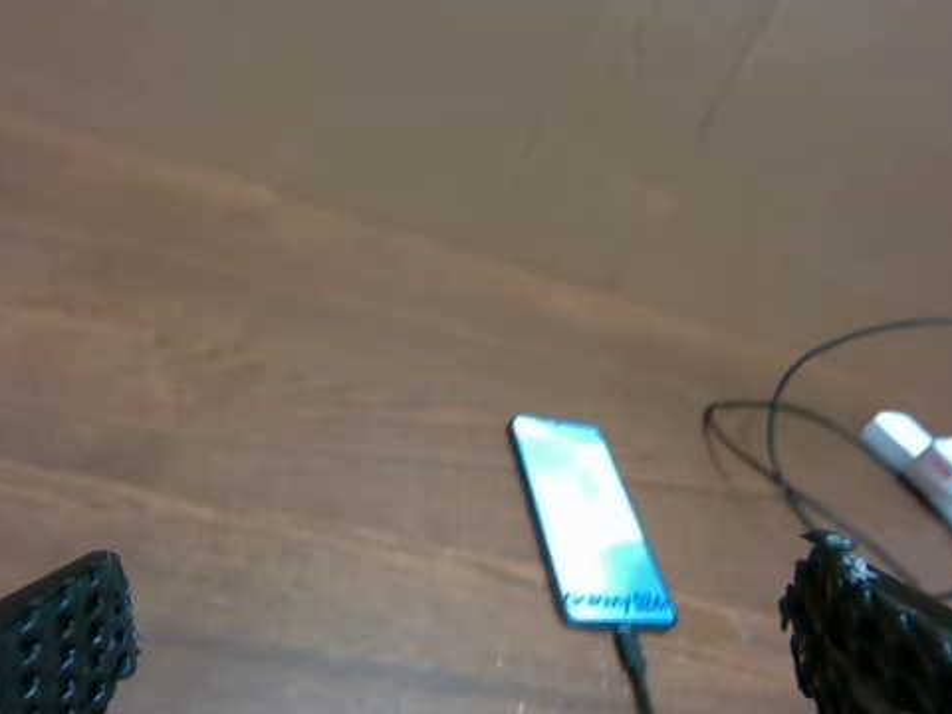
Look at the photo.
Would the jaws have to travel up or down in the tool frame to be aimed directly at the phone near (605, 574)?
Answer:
down
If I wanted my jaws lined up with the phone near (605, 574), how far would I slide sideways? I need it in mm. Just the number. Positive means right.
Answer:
97
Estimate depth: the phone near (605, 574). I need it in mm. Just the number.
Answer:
380
